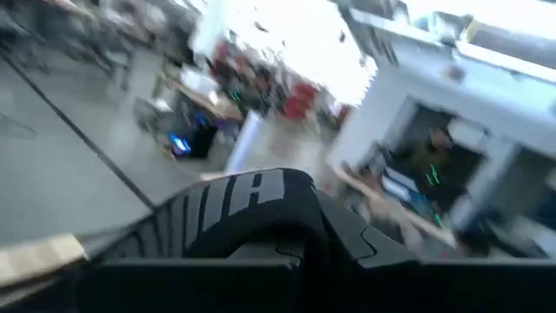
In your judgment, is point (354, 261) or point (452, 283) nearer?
point (452, 283)

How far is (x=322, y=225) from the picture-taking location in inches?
2.81

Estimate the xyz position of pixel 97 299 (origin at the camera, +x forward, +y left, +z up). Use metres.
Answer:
(0.036, 0.023, -0.018)

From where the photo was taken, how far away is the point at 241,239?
0.222 feet

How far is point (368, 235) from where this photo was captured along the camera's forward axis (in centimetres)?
6.8

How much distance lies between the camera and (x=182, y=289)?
0.117 feet

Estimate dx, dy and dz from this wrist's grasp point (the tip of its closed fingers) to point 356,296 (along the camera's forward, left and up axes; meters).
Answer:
(-0.054, -0.005, -0.009)

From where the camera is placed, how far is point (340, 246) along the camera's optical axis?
0.212 feet

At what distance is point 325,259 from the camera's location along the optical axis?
6.8cm

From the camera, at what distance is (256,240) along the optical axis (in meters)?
0.064

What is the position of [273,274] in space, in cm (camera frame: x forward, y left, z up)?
(3.5, 0.1, -1.4)

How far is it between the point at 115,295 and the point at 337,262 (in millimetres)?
47

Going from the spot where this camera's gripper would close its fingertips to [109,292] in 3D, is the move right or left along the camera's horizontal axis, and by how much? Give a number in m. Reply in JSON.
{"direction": "left", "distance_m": 0.032}

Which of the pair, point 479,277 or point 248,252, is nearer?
point 479,277

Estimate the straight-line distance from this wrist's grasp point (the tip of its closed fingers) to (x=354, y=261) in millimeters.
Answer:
53

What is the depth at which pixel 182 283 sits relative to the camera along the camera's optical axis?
3.5 centimetres

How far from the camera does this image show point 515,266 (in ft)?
0.116

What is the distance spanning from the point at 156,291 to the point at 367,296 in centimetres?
3.6

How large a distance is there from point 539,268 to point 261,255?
4.3 centimetres

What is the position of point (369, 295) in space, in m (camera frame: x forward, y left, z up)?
(0.050, -0.016, -0.024)

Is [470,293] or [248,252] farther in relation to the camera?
[248,252]
